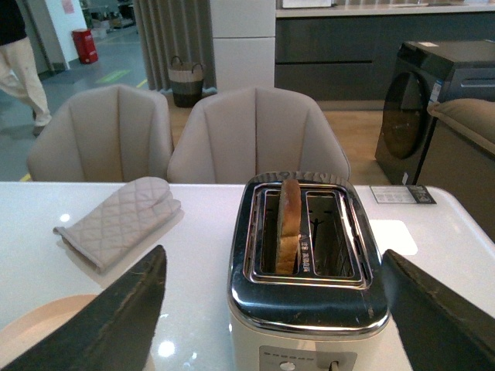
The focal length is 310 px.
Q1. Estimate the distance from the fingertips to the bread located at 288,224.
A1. Around 217 mm.

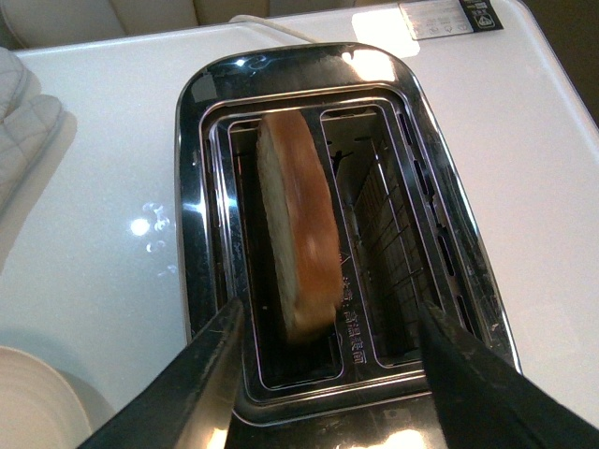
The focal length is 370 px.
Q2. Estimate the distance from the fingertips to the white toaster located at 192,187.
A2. Around 126 mm.

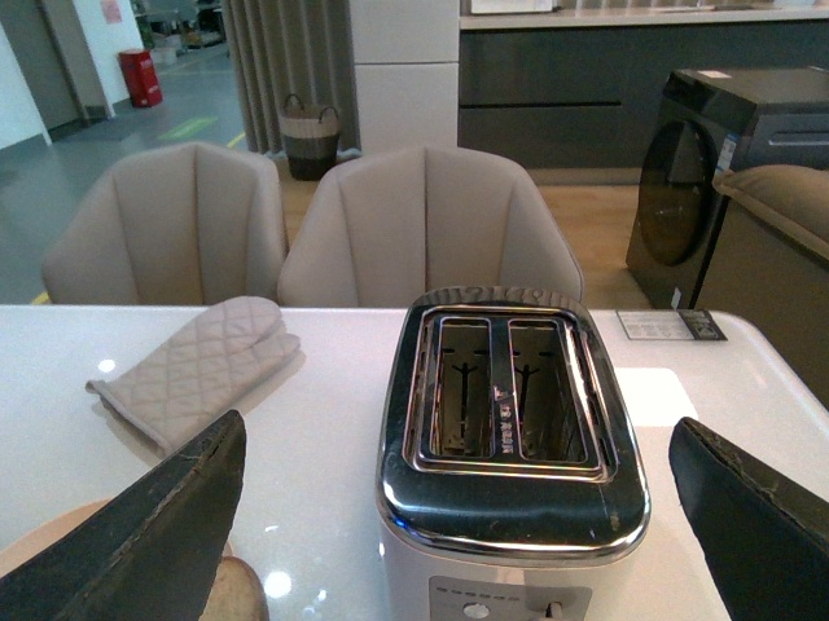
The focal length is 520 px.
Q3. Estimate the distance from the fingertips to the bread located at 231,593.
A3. Around 346 mm.

